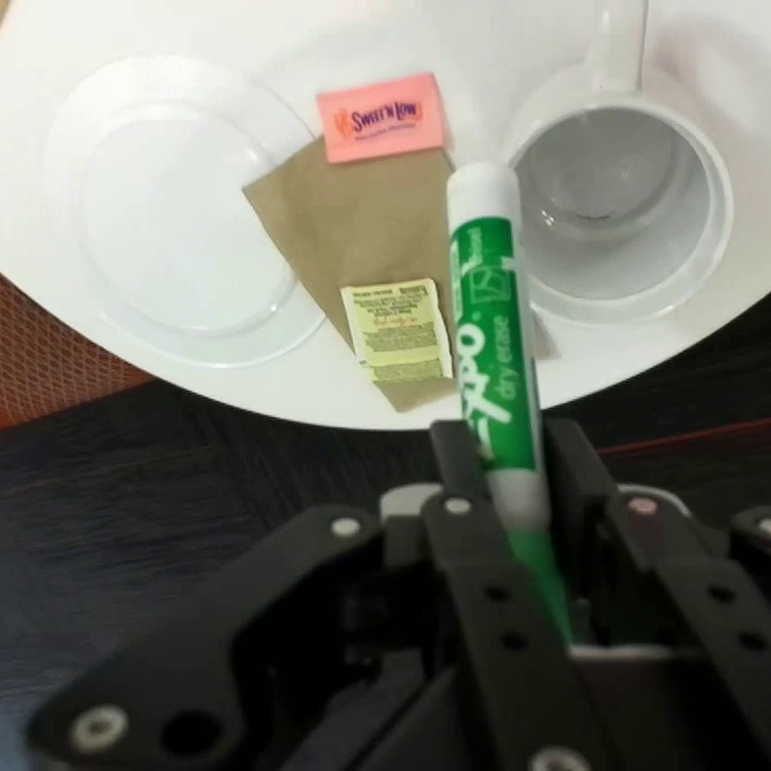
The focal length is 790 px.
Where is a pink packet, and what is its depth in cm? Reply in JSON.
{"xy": [383, 116], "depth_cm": 39.5}
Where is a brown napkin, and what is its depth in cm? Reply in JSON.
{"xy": [356, 221], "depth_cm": 42.8}
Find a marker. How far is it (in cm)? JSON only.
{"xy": [494, 324], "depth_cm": 17.2}
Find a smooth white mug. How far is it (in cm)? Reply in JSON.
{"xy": [626, 196], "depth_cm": 37.6}
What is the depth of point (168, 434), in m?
1.508
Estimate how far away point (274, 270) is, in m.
0.455
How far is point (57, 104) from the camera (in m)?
0.434
